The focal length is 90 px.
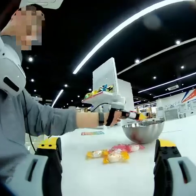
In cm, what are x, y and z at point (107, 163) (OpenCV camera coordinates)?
(2.2, 17.8, 18.5)

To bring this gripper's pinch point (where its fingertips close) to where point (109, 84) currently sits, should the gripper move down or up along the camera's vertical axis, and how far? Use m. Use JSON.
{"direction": "up", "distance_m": 0.304}

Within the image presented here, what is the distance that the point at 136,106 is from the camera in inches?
223.57

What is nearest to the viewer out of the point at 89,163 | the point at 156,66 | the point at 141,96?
the point at 89,163

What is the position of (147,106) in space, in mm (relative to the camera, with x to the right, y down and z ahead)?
(3633, 658, 5629)

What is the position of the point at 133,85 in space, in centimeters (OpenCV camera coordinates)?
(208.9, -76.7, 472.1)

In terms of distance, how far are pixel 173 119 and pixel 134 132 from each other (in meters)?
2.198

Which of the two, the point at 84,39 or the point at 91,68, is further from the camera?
the point at 91,68

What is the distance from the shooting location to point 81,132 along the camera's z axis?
2.715 ft

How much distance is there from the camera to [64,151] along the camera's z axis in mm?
284

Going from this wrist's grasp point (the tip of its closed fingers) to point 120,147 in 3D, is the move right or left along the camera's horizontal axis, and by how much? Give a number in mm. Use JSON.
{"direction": "right", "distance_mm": 49}

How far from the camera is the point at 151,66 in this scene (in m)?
3.052

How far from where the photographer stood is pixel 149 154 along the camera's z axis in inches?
7.08

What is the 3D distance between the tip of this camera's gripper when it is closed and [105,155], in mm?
158

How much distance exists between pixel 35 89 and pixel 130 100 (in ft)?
18.722

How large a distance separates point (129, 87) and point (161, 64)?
189.5 cm

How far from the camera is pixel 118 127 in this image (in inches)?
41.80

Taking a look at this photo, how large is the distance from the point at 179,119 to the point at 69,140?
1104 millimetres

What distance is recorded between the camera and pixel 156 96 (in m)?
5.514

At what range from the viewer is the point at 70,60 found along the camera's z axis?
109.27 inches

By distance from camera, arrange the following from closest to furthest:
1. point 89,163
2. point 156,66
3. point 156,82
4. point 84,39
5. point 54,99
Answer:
point 89,163
point 84,39
point 156,66
point 156,82
point 54,99

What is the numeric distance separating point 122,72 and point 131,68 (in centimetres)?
47.8

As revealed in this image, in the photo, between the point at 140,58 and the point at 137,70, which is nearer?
the point at 140,58

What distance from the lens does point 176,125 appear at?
406mm

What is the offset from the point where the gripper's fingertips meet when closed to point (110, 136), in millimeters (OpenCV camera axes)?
(57, 221, 452)

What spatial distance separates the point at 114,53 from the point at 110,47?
0.985 ft

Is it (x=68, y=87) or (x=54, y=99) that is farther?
(x=54, y=99)
